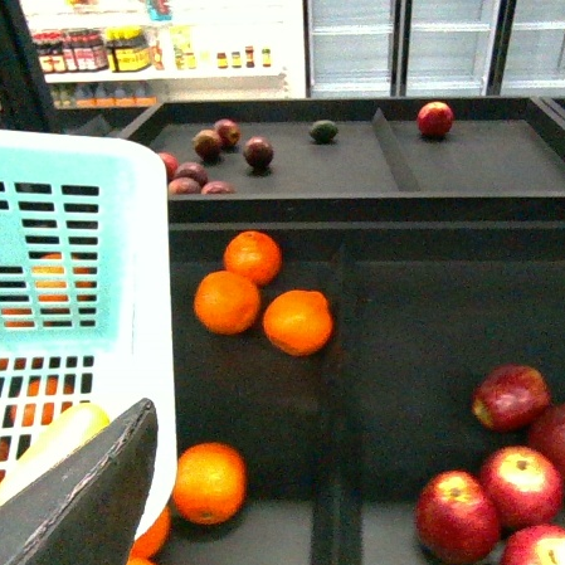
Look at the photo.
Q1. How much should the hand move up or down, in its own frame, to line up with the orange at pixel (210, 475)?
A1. down 311 mm

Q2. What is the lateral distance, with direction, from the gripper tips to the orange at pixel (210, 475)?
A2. left 115 mm

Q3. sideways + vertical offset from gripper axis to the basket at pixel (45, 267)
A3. left 232 mm, then down 104 mm

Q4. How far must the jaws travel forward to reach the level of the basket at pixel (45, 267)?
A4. 289 mm

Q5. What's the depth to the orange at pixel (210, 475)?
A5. 481 mm

